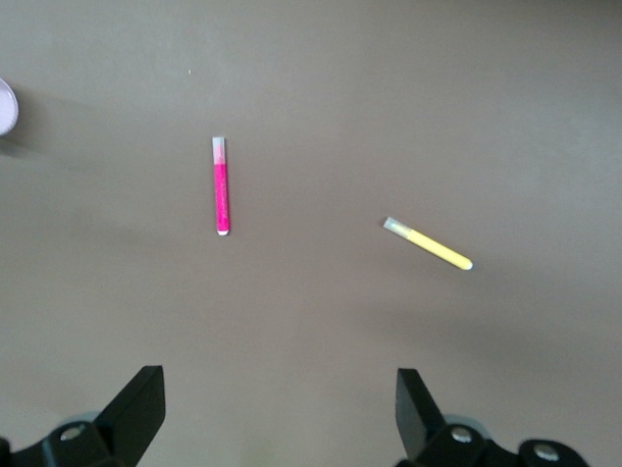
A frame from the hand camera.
Farther one, pixel [262, 210] or pixel [78, 454]?
pixel [262, 210]

What's the distance from my viewpoint to pixel [315, 455] in cm? Digits only.
62.4

What is the direct line distance between pixel [171, 459] and pixel [262, 210] in cm? Digits only.
44.8

